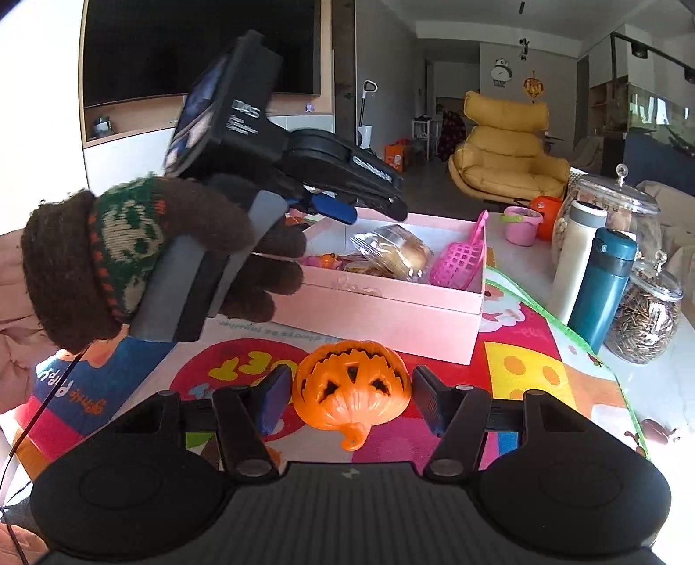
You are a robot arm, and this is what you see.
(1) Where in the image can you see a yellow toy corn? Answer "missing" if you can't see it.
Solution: missing
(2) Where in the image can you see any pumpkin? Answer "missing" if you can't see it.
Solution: <352, 390>
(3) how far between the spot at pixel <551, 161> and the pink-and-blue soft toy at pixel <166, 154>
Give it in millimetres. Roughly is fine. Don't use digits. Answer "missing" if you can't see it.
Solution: missing
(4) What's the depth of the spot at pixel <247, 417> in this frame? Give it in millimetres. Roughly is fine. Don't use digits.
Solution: Seventy-four millimetres.
